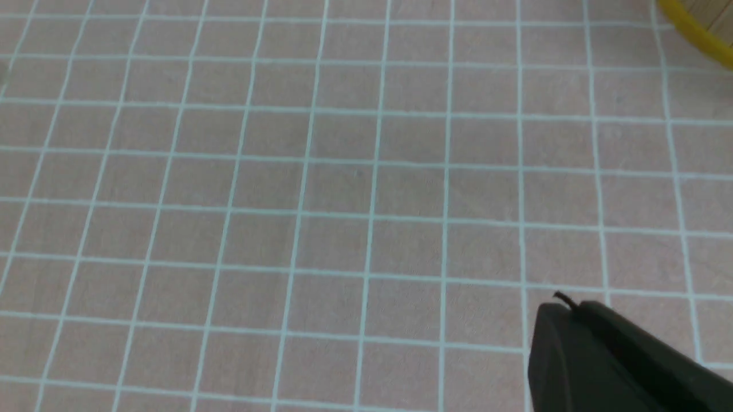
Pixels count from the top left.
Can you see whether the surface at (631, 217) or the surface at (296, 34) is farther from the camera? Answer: The surface at (296, 34).
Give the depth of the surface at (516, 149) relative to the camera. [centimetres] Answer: About 34.7 cm from the camera.
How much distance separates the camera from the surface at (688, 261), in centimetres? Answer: Roughly 31.8 cm from the viewpoint.
